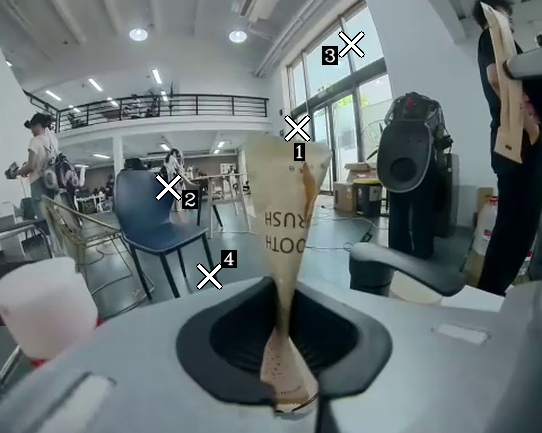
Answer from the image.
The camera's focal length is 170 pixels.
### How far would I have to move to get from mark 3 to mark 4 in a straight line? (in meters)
4.92m

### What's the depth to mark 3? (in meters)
2.39m

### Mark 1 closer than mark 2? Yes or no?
No

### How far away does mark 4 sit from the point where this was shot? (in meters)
1.25m

